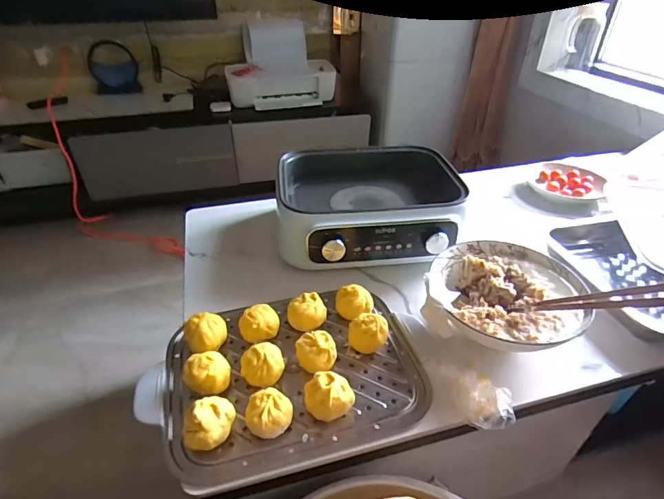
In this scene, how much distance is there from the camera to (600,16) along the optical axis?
124.3 centimetres

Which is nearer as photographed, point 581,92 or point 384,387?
point 384,387

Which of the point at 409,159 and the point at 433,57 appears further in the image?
the point at 433,57

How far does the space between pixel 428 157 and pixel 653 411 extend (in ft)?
2.393

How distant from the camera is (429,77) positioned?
155.9 cm

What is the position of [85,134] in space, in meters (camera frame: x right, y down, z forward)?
(-0.864, -0.404, 1.425)

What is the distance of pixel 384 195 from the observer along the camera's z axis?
0.785m

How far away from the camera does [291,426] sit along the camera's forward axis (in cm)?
46.0

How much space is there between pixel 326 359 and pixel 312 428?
0.270ft

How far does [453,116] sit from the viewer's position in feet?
5.410

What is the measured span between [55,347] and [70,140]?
718mm

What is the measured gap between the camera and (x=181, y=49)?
63.80 inches

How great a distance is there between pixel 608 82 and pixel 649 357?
3.262 ft

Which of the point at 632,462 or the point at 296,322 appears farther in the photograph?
the point at 632,462

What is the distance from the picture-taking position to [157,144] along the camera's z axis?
1.543 m

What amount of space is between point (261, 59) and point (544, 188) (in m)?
1.190

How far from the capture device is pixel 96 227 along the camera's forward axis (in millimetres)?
1577

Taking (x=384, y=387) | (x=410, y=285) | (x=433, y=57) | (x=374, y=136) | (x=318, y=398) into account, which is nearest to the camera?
(x=318, y=398)

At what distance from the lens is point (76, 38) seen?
1.534 meters

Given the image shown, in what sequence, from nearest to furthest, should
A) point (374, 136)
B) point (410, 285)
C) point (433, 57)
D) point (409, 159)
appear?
point (410, 285) → point (409, 159) → point (433, 57) → point (374, 136)

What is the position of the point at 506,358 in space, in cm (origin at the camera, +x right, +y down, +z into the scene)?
(23.1, 14.3, 53.6)

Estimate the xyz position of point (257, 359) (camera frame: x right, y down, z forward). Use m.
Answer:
(-0.090, 0.133, 0.491)

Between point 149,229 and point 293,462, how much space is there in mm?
1436
